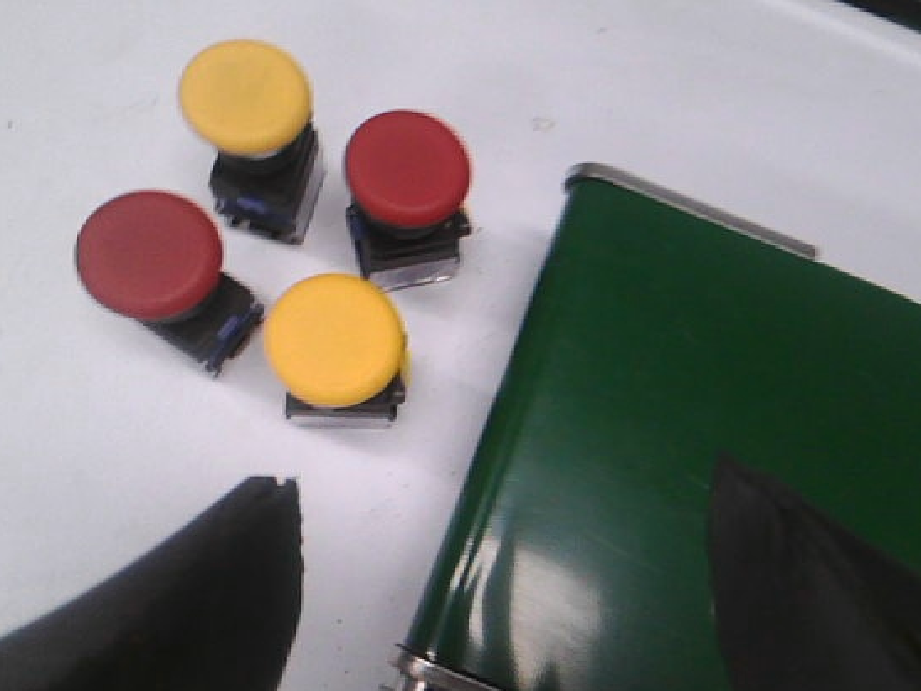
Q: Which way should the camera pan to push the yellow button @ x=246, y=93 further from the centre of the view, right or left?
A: Right.
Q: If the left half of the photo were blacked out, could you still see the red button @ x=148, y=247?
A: No.
